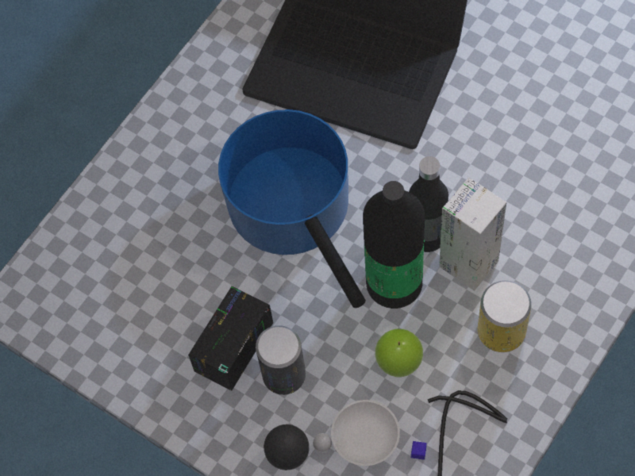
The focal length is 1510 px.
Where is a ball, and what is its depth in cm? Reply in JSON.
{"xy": [322, 443], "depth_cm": 221.6}
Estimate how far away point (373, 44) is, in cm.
252.6
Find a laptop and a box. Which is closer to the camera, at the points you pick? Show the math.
Laptop: at (360, 63), depth ≈ 251.1 cm
Box: at (230, 338), depth ≈ 224.6 cm
Compare the depths: 224.6 < 251.1
Closer: box
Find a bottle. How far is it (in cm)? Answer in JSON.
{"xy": [431, 201], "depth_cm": 222.9}
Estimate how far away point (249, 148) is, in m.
2.421
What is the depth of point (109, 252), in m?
2.397
